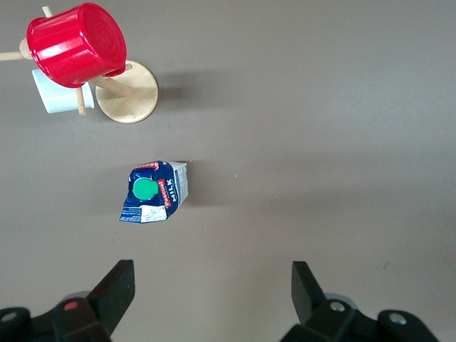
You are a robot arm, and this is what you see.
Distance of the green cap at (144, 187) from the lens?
40.1 centimetres.
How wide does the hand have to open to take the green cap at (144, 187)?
3.5 centimetres.
